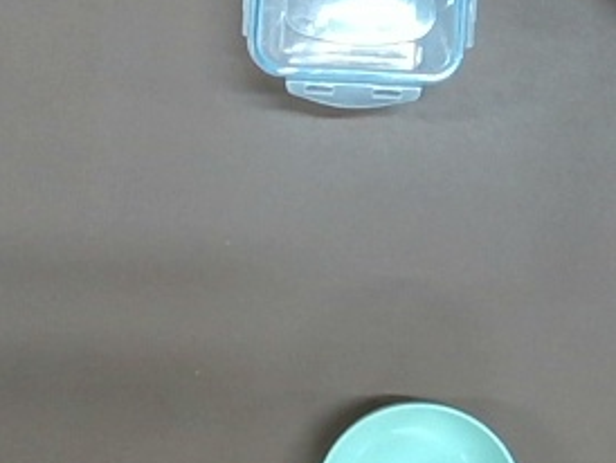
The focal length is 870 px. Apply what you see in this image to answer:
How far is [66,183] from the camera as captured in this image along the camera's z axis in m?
0.597

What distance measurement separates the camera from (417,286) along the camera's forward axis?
24.00 inches

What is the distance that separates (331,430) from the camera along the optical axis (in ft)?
2.024

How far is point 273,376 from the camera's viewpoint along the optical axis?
61.3 centimetres

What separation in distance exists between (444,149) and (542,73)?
0.084 metres

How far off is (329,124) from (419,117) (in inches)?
2.42

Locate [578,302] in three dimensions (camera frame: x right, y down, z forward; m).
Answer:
(0.186, 0.049, 0.613)

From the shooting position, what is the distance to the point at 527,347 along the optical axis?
61.5 cm

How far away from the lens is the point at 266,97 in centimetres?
59.5

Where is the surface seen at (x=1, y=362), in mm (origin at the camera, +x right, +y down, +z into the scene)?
(-218, 93, 607)

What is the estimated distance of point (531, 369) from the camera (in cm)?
61.6

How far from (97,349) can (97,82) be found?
18.7 centimetres

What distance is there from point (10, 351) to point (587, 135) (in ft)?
1.406

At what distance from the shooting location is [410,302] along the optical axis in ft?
2.002

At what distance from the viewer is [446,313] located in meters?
0.612

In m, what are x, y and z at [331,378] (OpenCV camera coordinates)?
(0.016, 0.103, 0.614)

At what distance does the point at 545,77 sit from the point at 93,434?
0.401 m

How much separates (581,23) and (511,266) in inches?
6.73
